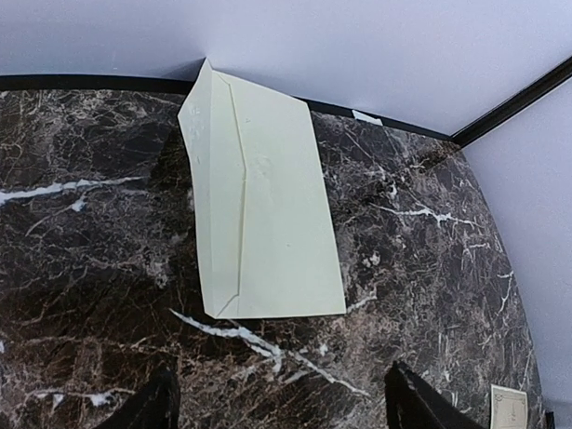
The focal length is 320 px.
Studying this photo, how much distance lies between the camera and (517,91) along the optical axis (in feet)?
1.745

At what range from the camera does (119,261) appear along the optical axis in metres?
0.167

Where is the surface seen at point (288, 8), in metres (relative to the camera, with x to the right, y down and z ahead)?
(0.003, -0.173, 0.231)

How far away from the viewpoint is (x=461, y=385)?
0.301 m

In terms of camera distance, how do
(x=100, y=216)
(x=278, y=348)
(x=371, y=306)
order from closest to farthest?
(x=100, y=216) < (x=278, y=348) < (x=371, y=306)

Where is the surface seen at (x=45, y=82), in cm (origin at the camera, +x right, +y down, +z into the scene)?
(-18.5, -10.2, 18.2)

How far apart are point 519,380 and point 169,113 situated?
647mm

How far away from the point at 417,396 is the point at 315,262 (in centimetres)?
18.1

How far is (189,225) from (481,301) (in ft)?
1.388

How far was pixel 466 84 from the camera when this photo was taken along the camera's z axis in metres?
0.446

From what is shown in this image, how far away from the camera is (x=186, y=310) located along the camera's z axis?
0.586 ft

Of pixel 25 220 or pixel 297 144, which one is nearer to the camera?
pixel 25 220

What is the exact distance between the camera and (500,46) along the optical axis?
357mm

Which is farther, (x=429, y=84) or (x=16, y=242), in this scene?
(x=429, y=84)

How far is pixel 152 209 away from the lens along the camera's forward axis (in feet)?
0.630

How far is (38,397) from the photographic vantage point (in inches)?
4.31

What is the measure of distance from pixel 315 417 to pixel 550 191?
67.1 cm

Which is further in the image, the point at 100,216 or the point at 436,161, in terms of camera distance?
the point at 436,161

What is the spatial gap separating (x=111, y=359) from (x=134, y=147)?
13.8 centimetres

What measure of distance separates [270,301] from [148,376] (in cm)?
9.5

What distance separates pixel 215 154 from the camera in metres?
0.234

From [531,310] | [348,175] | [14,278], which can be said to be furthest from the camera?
[531,310]

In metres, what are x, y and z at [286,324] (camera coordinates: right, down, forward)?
(0.001, 0.076, 0.213)
